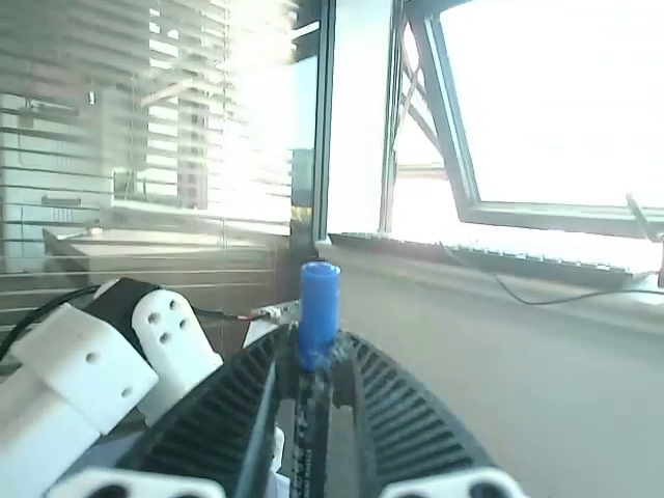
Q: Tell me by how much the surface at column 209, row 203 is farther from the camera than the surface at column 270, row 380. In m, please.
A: Approx. 0.641 m.
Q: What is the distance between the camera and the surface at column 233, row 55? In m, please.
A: Approx. 0.746 m.
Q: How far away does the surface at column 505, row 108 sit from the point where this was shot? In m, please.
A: Approx. 0.794 m.
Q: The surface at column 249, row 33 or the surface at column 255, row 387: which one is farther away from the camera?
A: The surface at column 249, row 33.
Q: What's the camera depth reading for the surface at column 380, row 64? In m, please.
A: Approx. 0.887 m.
